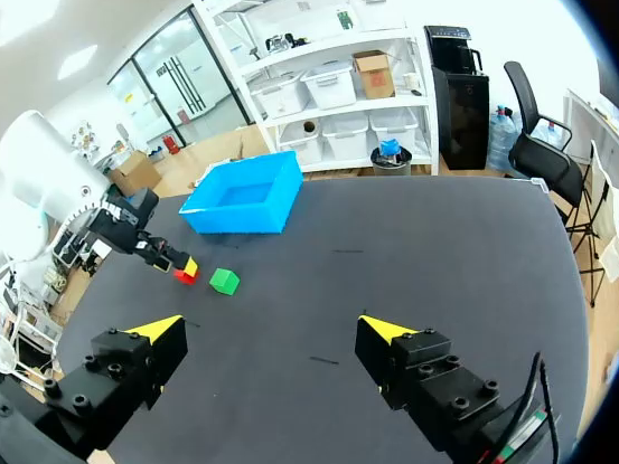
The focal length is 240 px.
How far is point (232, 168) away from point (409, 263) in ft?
1.422

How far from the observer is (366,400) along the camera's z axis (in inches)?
7.84

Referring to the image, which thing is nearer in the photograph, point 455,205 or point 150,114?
point 455,205

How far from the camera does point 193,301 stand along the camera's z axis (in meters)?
0.361

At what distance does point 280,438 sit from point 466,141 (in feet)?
5.695

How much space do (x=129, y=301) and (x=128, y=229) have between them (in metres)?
0.259

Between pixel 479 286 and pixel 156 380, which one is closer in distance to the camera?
pixel 156 380

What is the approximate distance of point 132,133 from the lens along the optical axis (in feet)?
11.513

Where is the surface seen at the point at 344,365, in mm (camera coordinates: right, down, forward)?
(43, 149, 236)

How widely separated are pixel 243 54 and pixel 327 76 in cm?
213.4

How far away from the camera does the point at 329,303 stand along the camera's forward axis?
0.974 feet

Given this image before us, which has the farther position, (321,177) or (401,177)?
(321,177)

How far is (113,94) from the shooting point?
289.0 cm

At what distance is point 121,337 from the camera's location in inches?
2.31

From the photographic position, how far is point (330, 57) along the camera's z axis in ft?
4.424

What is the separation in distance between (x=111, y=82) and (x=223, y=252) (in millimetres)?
5228

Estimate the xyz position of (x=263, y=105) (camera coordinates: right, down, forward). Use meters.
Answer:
(-0.271, -0.811, 1.338)

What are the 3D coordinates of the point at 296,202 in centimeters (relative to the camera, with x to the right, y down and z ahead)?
(-2.6, -5.7, 45.9)

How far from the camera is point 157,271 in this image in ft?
1.460

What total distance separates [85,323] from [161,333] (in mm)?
660

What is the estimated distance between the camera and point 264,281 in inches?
13.89

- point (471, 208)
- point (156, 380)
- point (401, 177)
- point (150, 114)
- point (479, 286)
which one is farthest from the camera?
point (150, 114)

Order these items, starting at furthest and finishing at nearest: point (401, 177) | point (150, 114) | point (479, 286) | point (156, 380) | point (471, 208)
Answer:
point (150, 114) > point (401, 177) > point (471, 208) > point (479, 286) > point (156, 380)
